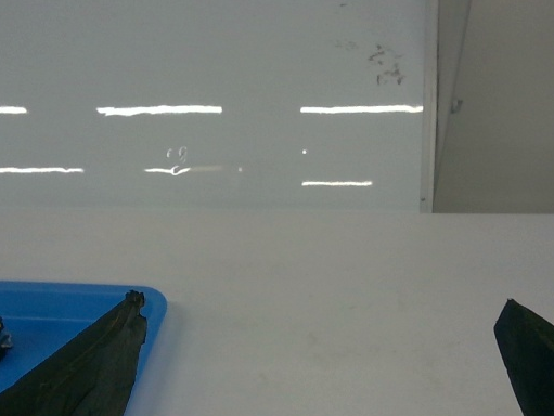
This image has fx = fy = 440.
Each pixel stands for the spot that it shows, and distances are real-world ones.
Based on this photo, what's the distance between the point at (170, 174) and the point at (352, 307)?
33.9 centimetres.

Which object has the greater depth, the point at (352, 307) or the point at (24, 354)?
The point at (352, 307).

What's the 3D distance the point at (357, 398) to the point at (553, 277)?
29.6 centimetres.

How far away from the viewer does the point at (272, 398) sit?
36.1 centimetres.

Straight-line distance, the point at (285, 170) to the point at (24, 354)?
39.3 centimetres.

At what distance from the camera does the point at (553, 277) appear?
49.6 centimetres.

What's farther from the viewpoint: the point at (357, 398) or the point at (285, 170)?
The point at (285, 170).

